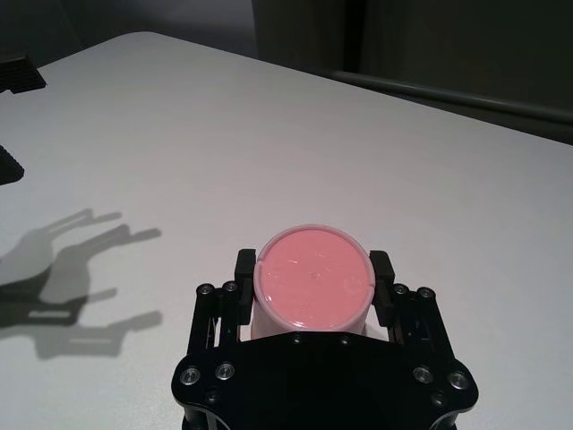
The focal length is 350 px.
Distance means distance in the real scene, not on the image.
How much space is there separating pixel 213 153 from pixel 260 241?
0.438ft

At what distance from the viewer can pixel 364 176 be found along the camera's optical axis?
332mm

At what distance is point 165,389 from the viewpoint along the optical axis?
212 millimetres

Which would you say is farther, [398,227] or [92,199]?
[92,199]

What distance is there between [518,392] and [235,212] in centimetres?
23.3

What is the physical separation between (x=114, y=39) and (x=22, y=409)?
61.7 centimetres

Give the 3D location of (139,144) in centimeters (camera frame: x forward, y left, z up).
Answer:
(39.2, 16.7, 8.3)

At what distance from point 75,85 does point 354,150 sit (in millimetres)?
422

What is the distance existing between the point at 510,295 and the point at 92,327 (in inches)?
11.37

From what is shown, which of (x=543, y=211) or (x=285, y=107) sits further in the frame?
(x=285, y=107)

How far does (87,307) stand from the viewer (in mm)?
254

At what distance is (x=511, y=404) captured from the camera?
0.194 m

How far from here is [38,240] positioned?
303 millimetres

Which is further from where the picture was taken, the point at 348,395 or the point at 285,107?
the point at 285,107

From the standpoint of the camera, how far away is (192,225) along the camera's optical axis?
303mm

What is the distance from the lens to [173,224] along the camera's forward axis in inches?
12.03

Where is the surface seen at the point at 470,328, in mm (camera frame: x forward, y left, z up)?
(225, -117, -70)

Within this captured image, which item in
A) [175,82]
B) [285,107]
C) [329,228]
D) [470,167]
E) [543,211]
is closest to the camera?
[329,228]

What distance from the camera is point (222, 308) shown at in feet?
0.463

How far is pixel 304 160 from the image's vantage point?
35.3 centimetres

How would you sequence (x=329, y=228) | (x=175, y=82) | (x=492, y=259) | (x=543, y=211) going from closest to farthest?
(x=329, y=228) → (x=492, y=259) → (x=543, y=211) → (x=175, y=82)

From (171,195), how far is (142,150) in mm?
89

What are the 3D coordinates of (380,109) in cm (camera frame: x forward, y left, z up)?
(40.6, -10.7, 12.6)
